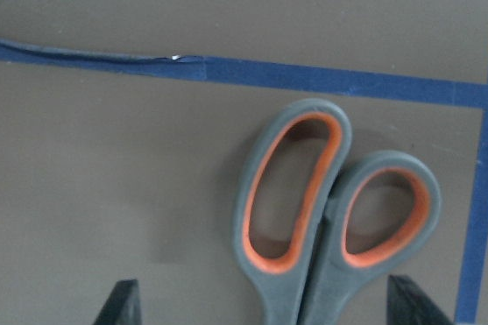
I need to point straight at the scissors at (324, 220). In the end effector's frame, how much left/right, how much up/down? Right: 0.026 m; up: 0.025 m.
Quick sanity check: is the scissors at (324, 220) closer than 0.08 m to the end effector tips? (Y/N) Y.
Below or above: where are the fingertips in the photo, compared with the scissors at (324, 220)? Below.
